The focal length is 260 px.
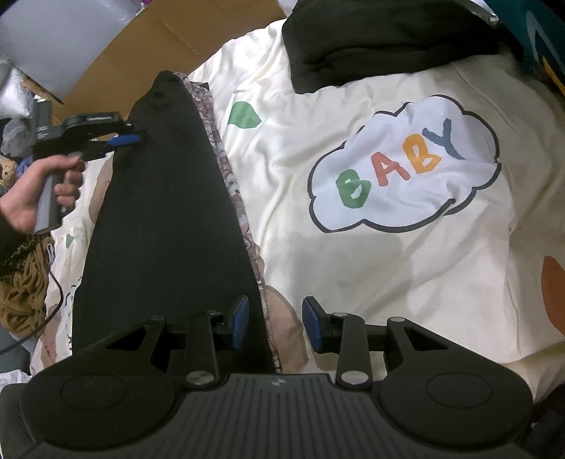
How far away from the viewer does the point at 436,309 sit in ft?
0.494

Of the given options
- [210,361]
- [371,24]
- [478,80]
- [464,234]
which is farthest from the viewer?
[371,24]

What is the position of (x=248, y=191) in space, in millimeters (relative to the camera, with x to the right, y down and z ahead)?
(-31, -49, 262)

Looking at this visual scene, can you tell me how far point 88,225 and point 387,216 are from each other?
0.581m

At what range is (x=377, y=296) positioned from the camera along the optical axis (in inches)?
6.47

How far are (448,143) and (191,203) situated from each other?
259mm

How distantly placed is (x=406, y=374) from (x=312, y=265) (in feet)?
0.485

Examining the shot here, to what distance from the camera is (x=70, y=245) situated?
1.610ft

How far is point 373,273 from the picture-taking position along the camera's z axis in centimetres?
17.4

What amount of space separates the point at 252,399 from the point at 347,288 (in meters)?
0.141

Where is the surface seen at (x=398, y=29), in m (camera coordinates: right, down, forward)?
(0.138, -0.243, 0.207)

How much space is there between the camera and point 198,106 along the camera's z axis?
1.046 ft

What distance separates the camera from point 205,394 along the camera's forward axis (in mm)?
52

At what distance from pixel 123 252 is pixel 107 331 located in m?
0.108

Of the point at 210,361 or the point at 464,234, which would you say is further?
the point at 464,234

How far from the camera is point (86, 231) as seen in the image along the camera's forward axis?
46.6 centimetres

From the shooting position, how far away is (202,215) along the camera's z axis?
0.254 meters

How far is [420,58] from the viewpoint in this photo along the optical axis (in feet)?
0.676

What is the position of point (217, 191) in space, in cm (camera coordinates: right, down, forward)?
(-6.1, -4.7, 25.3)

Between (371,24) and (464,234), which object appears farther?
(371,24)

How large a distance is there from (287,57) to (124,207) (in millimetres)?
333

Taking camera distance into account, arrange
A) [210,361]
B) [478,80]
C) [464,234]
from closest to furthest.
1. [210,361]
2. [464,234]
3. [478,80]

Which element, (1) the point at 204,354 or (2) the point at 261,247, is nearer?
(1) the point at 204,354
